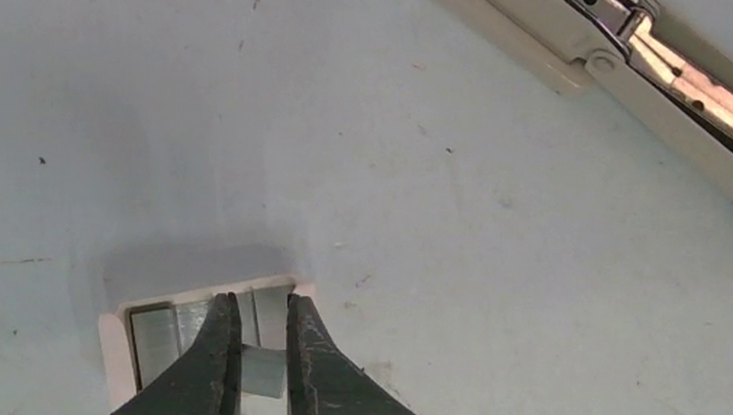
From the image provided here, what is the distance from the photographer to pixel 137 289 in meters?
0.186

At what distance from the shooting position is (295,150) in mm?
202

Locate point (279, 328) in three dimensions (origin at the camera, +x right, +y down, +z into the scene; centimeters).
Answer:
(-1.7, 2.4, 11.9)

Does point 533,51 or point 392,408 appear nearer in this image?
point 392,408

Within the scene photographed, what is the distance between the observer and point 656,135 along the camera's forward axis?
0.222 m

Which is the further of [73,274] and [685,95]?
[685,95]

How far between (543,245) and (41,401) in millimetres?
170

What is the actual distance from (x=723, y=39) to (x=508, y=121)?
0.283ft

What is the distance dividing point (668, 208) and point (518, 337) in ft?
0.229

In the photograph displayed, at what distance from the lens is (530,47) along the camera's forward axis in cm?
21.8

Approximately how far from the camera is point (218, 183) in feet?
0.640

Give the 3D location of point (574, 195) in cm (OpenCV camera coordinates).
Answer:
(6.9, -0.4, 22.4)

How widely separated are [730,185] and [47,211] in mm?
220

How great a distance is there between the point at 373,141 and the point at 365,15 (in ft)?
0.138

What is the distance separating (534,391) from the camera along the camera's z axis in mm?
215

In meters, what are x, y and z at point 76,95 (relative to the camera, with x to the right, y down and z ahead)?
(-0.091, -0.036, 0.187)

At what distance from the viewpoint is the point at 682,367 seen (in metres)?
0.228

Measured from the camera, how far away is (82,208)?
0.605ft

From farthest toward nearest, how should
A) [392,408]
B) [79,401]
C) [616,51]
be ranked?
[616,51], [79,401], [392,408]

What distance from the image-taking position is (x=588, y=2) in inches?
7.92

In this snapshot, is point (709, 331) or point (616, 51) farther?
point (709, 331)

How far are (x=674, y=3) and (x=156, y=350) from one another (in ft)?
0.698

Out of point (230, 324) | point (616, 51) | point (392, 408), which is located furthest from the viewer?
point (616, 51)
